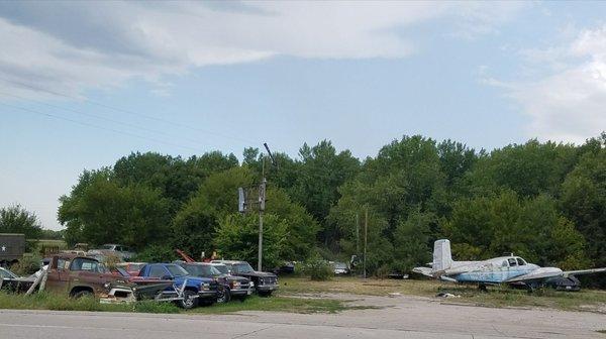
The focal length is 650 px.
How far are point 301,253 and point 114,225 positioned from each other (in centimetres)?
1986

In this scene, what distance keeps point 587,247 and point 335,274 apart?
25.3 m

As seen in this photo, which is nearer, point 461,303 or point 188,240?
point 461,303

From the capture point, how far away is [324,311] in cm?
2433

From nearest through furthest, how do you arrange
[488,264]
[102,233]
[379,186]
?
[488,264]
[102,233]
[379,186]

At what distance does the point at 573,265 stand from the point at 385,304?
3439cm

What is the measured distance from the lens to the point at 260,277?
102 ft

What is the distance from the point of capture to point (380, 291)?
42.9m

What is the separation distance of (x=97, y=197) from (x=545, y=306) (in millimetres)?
48778

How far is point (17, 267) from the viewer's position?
39781 millimetres

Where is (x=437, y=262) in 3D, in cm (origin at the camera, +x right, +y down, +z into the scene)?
(947, 656, 4547)

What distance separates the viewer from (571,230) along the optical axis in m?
60.1

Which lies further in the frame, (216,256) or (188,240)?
(188,240)

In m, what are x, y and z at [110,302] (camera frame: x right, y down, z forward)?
(-6.03, 4.17, 20.31)

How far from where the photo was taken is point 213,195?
71438 mm

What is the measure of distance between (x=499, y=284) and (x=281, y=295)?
16917 millimetres

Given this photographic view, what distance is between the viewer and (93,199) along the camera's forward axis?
68188 mm

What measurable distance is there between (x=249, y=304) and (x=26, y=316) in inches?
462

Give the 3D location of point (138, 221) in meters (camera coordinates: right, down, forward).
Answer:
(-17.18, 5.45, 67.81)

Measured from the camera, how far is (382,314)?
2369 centimetres

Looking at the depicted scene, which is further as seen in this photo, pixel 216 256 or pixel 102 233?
pixel 102 233

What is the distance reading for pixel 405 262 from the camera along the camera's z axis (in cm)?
6681

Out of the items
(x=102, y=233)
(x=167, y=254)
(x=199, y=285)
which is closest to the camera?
(x=199, y=285)
